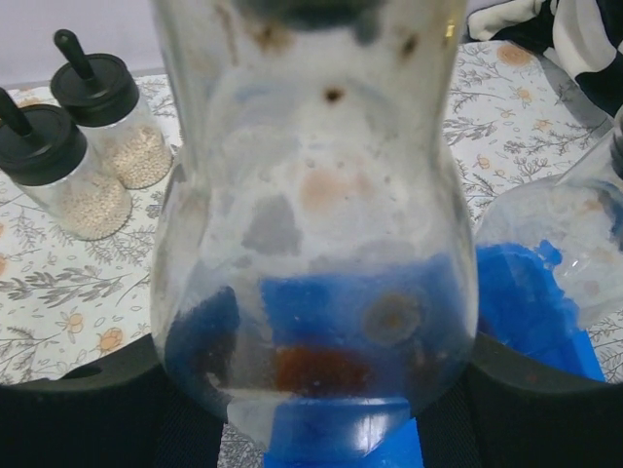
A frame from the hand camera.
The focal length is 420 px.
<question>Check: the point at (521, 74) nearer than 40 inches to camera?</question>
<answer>yes</answer>
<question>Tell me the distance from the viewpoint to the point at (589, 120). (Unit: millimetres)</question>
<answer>437 millimetres</answer>
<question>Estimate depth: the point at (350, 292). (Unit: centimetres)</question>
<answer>6.9 centimetres</answer>
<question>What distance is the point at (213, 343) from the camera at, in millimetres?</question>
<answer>77 millimetres</answer>
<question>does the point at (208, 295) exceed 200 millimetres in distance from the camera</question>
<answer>no</answer>
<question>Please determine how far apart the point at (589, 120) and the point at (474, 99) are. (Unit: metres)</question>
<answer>0.123 metres</answer>
